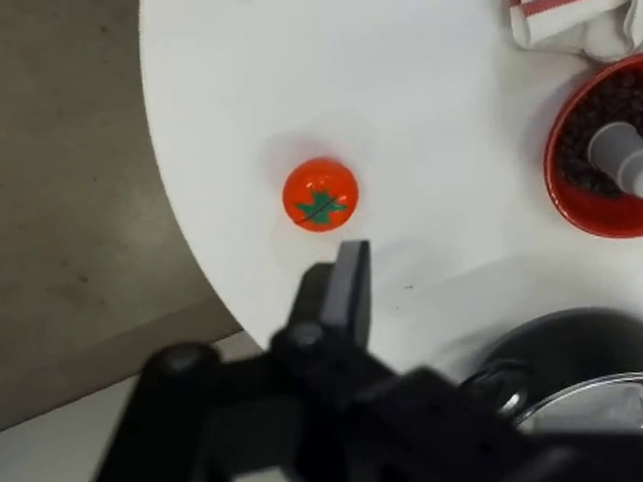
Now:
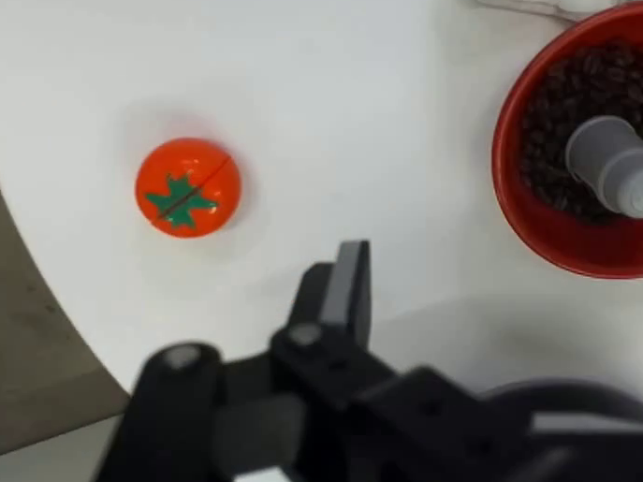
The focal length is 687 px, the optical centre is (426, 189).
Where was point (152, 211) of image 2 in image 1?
[298, 215]
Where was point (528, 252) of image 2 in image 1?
[563, 221]
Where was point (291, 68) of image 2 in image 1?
[391, 103]
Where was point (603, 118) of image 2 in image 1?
[614, 124]
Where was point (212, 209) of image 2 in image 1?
[341, 210]
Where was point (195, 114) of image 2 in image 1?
[320, 140]
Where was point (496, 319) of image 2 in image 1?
[534, 270]
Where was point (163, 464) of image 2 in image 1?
on the gripper
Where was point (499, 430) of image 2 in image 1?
on the gripper
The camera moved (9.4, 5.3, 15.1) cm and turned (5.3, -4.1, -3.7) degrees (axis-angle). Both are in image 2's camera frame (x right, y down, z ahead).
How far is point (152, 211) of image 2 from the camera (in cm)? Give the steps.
Match in image 1: (298, 215)
Lens distortion: small
Without the rotation = (298, 215) rotated by (-5.3, 4.1, 3.7) degrees = (344, 272)
Parallax in x = 344 - 152 = 192 px
Pixels from centre = 344 - 426 = -82 px
Depth = (focal length × move right - pixels from centre × move ahead) / parallax = (687 × 9.4 - (-82) × 15.1) / 192 = (6457.8 - (-1238.2)) / 192 = 7696 / 192 = 40.1 cm
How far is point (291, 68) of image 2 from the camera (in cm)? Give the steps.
Match in image 1: (391, 103)
Lens distortion: small
Without the rotation = (391, 103) rotated by (-5.3, 4.1, 3.7) degrees = (444, 167)
Parallax in x = 444 - 291 = 153 px
Pixels from centre = 444 - 426 = 18 px
Depth = (focal length × move right - pixels from centre × move ahead) / parallax = (687 × 9.4 - 18 × 15.1) / 153 = (6457.8 - 271.8) / 153 = 6186 / 153 = 40.4 cm
